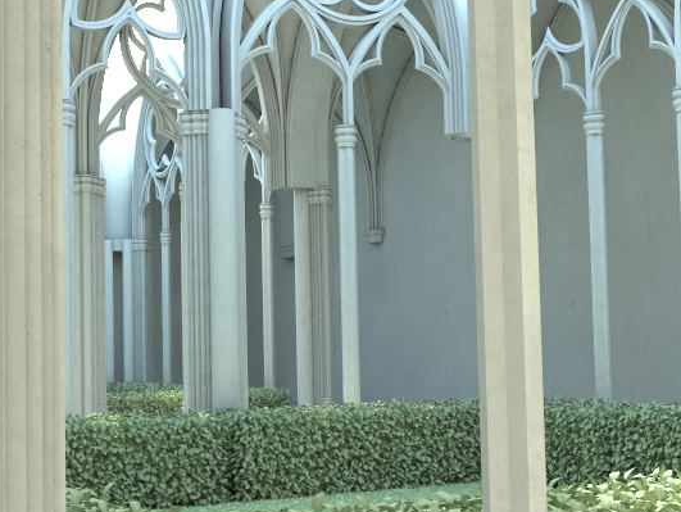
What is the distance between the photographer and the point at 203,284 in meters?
11.9

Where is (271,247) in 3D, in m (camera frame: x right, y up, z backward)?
(-1.19, 0.15, -19.45)

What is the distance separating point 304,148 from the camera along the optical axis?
1780 cm

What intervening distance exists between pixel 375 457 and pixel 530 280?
8.59 m

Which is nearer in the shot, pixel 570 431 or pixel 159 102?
pixel 570 431

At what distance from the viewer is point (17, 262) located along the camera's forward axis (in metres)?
2.44

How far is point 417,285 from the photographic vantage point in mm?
22879

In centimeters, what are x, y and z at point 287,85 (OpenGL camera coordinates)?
(-82, 265, -1775)

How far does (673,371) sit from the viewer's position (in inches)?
674

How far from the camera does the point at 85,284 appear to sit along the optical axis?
1577 cm

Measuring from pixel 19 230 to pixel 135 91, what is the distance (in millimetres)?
14649

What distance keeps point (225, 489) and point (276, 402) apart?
7.25 meters

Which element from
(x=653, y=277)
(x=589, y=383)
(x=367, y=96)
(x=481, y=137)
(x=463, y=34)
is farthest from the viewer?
(x=367, y=96)

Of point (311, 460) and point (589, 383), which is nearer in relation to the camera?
point (311, 460)

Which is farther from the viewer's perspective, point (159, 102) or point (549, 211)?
point (549, 211)

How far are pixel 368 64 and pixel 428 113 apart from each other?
9.61m

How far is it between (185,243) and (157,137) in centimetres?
1349

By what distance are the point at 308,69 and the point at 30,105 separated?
50.5 ft

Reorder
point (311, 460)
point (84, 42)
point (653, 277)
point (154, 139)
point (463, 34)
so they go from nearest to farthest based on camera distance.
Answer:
point (311, 460), point (463, 34), point (84, 42), point (653, 277), point (154, 139)

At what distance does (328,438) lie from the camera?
11408 mm

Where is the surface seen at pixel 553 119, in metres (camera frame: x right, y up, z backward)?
(3.59, 2.29, -19.56)

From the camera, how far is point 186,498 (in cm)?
1054

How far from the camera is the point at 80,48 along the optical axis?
1599 cm
